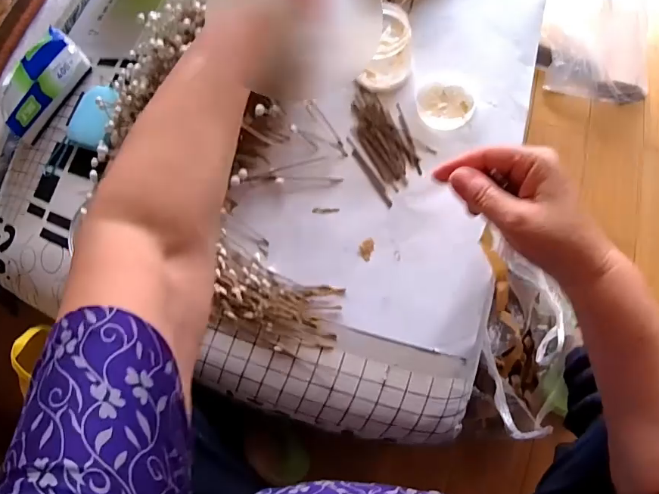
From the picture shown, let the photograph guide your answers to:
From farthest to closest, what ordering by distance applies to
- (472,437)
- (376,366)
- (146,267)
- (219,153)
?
(472,437)
(376,366)
(219,153)
(146,267)

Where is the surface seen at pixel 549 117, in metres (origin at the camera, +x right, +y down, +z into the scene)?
(0.451, -0.265, 0.854)

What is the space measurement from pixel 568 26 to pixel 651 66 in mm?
223

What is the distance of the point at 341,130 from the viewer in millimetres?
473

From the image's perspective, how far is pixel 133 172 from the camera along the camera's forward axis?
0.848ft

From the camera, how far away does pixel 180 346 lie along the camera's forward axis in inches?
9.94

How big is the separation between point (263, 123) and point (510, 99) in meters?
0.266

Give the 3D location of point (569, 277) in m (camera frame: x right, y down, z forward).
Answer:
(0.151, 0.023, 0.267)

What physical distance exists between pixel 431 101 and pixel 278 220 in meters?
0.201

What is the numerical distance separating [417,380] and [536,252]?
7.18 inches

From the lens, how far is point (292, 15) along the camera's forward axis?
467mm

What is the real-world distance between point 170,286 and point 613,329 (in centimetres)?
27.2

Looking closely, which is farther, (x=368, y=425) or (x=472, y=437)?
(x=472, y=437)

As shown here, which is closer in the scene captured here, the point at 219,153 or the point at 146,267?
the point at 146,267

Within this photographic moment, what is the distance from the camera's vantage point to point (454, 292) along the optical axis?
41.3cm

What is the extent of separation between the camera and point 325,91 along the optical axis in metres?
0.472

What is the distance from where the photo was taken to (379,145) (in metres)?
0.462

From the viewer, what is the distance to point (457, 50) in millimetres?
476

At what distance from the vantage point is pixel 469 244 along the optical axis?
41.9 centimetres

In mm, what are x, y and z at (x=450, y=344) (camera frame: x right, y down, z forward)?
(106, 90, 405)

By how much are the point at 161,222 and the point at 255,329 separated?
194mm

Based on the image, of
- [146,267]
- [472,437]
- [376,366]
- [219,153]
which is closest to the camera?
[146,267]
